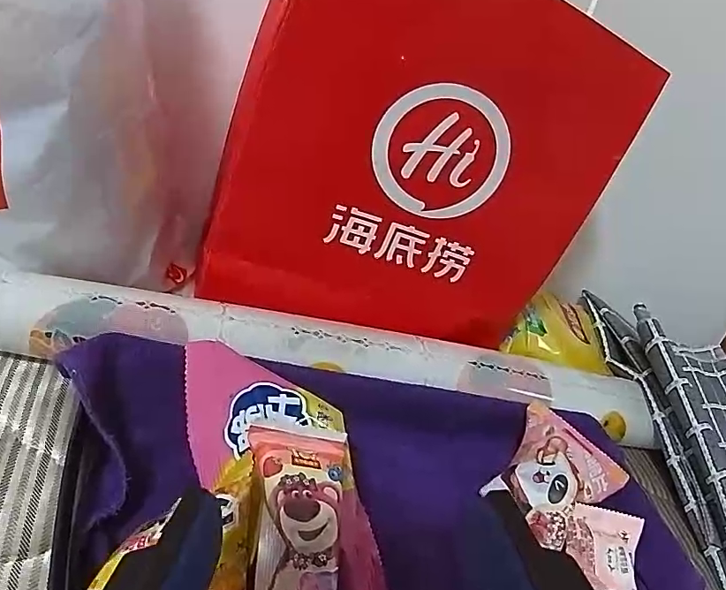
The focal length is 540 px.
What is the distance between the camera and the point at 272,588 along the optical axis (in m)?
0.145

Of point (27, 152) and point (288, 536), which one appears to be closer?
point (288, 536)

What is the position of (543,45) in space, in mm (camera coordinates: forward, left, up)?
(275, -102, 145)

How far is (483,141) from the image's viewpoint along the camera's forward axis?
1.008 feet

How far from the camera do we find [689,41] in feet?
1.289

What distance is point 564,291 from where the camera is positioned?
53.8 cm

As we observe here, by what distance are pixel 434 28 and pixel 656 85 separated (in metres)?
0.147

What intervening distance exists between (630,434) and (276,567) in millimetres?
354

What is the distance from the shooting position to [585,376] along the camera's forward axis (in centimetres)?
39.6

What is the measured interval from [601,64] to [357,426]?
0.258 m

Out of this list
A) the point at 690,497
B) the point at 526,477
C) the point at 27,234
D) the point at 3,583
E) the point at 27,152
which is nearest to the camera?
the point at 3,583

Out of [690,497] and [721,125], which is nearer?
[690,497]

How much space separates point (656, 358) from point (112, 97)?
0.442 m

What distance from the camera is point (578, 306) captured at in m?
0.521

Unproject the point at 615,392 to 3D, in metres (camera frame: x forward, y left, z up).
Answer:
(0.406, -0.207, -0.075)

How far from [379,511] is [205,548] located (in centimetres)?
17.9

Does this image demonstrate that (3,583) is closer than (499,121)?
Yes

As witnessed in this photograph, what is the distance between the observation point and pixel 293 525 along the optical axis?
0.156m

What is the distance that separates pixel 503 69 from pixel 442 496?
24.2 cm

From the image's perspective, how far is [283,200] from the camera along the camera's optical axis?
310mm

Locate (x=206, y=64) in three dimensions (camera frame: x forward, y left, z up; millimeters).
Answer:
(348, 108, 165)

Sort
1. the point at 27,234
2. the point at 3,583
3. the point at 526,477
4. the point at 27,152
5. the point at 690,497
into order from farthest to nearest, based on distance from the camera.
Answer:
the point at 690,497 → the point at 526,477 → the point at 27,234 → the point at 27,152 → the point at 3,583

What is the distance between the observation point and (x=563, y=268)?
520 mm
